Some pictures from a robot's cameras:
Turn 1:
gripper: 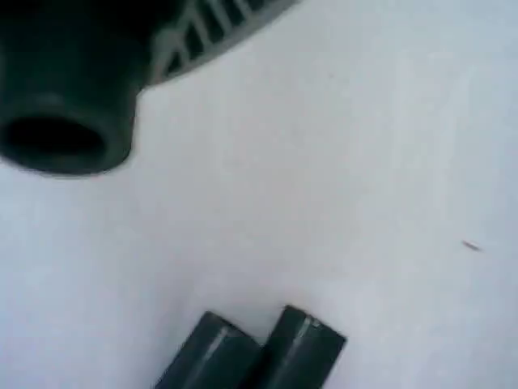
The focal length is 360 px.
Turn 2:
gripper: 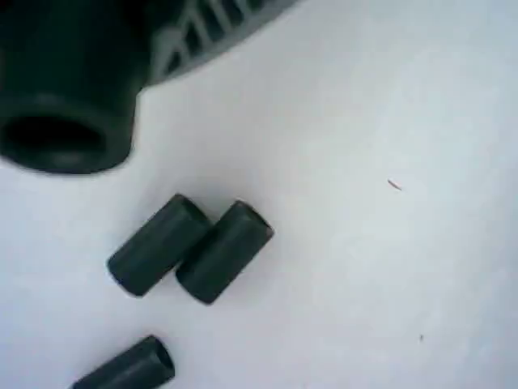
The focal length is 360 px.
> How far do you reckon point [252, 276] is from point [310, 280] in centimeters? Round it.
4 centimetres
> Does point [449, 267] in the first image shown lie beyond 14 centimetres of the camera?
yes
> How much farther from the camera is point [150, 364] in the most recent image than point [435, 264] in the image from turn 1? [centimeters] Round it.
4 centimetres
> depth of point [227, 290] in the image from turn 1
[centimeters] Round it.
21 centimetres
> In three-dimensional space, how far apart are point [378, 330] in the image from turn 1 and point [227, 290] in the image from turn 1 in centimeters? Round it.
9 centimetres
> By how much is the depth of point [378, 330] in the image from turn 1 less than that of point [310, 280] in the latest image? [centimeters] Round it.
7 centimetres
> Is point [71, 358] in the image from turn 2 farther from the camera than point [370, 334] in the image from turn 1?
yes
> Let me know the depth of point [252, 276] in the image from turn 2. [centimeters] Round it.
27 centimetres
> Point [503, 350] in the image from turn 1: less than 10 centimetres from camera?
no
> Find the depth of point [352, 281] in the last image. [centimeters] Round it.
27 centimetres
